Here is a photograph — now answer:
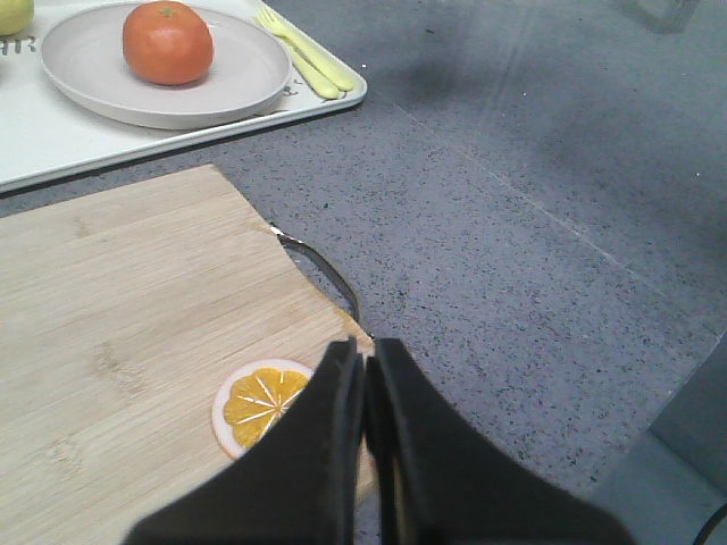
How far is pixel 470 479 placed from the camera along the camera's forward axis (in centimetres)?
6.8

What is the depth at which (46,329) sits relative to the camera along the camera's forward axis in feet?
0.91

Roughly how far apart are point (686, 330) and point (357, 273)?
0.744 feet

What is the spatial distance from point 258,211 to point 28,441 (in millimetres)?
199

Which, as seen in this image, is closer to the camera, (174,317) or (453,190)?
(174,317)

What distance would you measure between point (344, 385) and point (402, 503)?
29mm

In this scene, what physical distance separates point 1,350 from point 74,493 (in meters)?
0.08

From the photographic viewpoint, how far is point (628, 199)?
49.0 centimetres

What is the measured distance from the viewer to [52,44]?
1.481 ft

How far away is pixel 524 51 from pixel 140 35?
18.18 inches

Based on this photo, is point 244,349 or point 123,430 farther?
point 244,349

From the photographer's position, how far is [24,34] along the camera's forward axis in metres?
0.50

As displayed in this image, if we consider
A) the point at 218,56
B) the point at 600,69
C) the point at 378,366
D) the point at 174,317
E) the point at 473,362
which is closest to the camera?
the point at 378,366

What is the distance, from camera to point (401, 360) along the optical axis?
0.11 meters

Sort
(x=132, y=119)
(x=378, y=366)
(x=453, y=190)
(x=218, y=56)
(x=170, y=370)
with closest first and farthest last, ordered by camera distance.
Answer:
(x=378, y=366) < (x=170, y=370) < (x=132, y=119) < (x=453, y=190) < (x=218, y=56)

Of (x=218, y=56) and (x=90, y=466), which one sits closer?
(x=90, y=466)

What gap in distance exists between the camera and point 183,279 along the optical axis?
313 mm

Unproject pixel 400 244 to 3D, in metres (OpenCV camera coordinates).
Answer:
(0.025, -0.002, 0.392)

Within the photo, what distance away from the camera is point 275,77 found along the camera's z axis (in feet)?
1.65

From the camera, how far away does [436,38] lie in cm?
67.9

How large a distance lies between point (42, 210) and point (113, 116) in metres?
0.11

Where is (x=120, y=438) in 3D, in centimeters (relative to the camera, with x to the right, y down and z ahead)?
(-10.6, 8.4, 24.5)

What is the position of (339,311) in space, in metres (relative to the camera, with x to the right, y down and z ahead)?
(-0.014, 0.037, 0.316)
